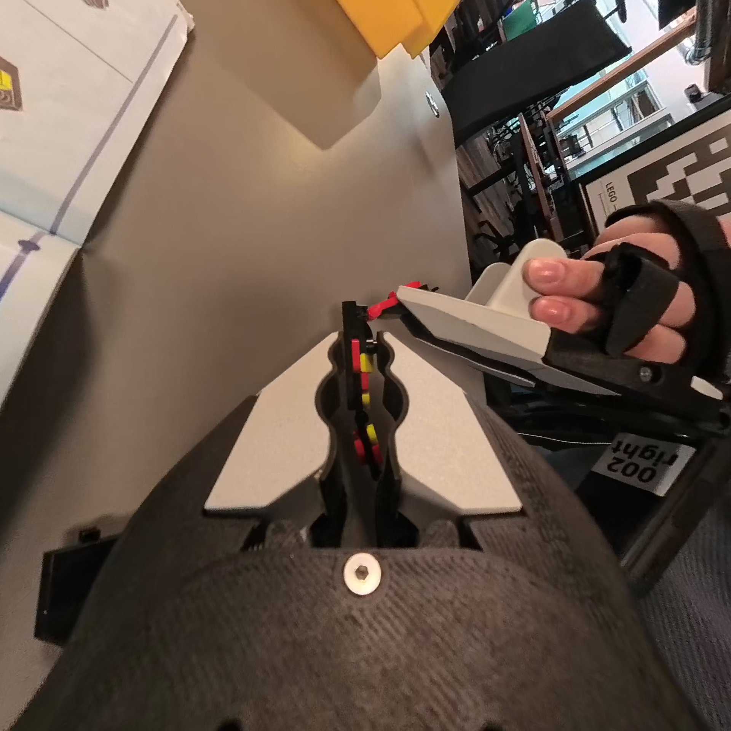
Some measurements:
Would you say the long black lego strip at (350, 329) is behind the yellow box at (395, 23), depth-wise, from the camera's view?
1: No 2: Yes
1
Depth-wise, the point at (89, 398) or the beige table at (237, 217): which comes first?
1: the point at (89, 398) 2: the beige table at (237, 217)
1
I'd like to know which is nearer the camera: the point at (172, 27) or the point at (52, 522).
1: the point at (172, 27) 2: the point at (52, 522)
2
